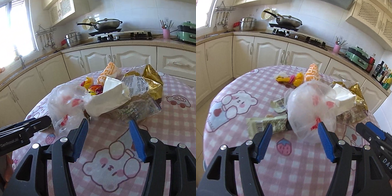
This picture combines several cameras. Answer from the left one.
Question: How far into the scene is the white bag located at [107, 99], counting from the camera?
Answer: 17.9 cm.

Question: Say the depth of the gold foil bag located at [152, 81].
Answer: 18.6 cm.

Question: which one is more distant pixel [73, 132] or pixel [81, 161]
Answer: Pixel [81, 161].

